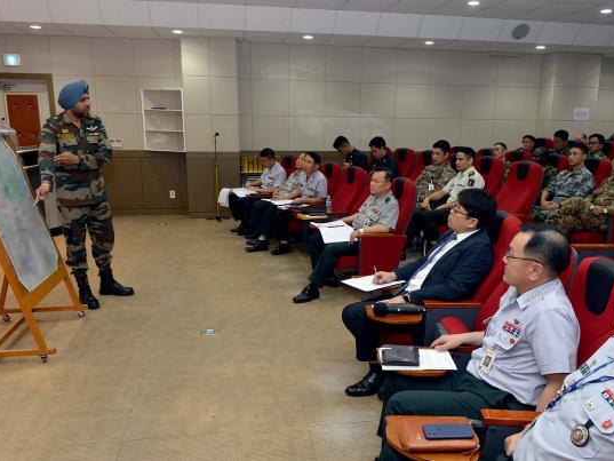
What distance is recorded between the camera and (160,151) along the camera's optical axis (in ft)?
25.1

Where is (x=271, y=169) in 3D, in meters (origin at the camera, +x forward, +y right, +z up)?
(6.53, -0.47, 0.82)

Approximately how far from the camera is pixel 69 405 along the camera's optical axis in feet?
8.49

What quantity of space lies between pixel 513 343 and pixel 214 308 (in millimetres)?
2656

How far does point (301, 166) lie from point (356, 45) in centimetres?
305

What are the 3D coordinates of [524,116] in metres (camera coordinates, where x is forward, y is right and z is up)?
(8.44, 3.88, 2.04)

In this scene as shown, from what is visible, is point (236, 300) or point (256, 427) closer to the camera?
point (256, 427)

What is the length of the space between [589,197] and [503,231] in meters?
2.44

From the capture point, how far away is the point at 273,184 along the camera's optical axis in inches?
254

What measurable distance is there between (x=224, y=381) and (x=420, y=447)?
1671 mm

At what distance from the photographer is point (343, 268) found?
13.4 ft

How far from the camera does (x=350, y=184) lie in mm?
5311

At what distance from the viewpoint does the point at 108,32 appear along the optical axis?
6.90 meters

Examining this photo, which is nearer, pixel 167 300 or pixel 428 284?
pixel 428 284

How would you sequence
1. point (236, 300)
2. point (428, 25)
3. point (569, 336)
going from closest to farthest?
point (569, 336), point (236, 300), point (428, 25)

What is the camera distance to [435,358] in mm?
1902

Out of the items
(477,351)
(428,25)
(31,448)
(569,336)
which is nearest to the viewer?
(569,336)

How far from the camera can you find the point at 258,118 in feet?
25.8

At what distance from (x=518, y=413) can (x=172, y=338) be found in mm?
2464

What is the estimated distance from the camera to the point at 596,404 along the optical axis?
120cm

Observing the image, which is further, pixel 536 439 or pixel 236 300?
pixel 236 300

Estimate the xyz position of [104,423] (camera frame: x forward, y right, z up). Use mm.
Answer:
(2429, -995, -952)

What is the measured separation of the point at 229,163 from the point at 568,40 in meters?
5.55
